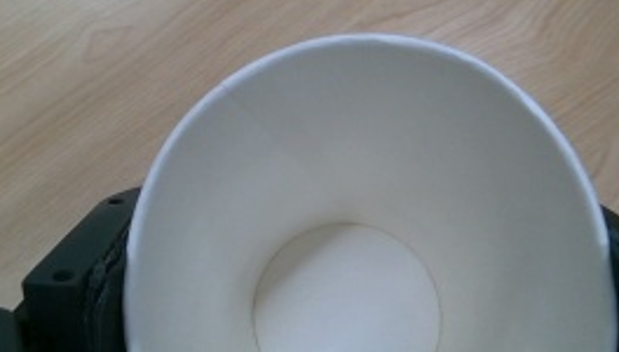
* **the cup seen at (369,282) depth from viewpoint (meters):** 0.133
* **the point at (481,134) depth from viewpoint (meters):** 0.089
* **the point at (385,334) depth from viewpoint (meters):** 0.125
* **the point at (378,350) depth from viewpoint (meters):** 0.123
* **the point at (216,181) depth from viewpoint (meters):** 0.091
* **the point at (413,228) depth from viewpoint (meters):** 0.125
